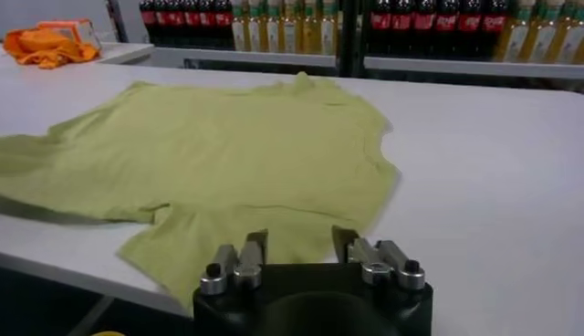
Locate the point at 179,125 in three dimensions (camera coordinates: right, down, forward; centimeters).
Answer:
(-18.7, -7.4, 48.7)

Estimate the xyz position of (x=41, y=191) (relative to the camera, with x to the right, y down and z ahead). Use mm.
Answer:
(-293, 22, 347)

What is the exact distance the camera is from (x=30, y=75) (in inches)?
30.24

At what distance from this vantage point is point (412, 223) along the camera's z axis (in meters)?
0.302

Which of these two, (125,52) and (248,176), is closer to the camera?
(248,176)

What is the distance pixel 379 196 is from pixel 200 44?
1.206 metres

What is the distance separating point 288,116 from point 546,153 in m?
0.374

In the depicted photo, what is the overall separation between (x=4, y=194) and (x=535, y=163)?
2.092ft

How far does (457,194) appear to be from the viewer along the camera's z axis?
339 mm

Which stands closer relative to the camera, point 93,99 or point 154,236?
point 154,236

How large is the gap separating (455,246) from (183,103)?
0.494 metres

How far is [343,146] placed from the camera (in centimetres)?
42.7

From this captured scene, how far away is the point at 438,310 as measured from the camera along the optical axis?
8.85 inches

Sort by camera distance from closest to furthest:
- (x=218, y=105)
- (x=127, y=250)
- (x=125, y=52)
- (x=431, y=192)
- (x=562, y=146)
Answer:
(x=127, y=250) < (x=431, y=192) < (x=562, y=146) < (x=218, y=105) < (x=125, y=52)

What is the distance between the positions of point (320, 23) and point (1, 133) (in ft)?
3.190

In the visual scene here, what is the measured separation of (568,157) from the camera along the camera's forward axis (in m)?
0.400

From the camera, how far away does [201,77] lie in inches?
28.21

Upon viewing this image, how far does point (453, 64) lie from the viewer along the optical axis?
1.021m

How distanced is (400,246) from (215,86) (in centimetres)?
53.0

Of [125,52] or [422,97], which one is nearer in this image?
[422,97]

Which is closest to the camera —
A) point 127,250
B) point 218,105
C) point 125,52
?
point 127,250

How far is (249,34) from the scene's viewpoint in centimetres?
119.6

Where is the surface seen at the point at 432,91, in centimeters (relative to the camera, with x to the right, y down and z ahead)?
(27.4, -16.0, 60.5)
